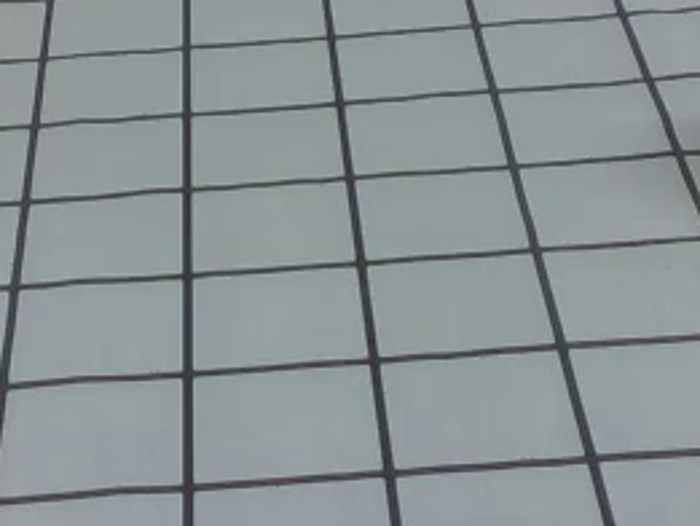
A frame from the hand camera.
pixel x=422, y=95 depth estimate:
54.0 cm.
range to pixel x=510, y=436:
41.4 cm.
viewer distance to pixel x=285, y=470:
40.7 cm.
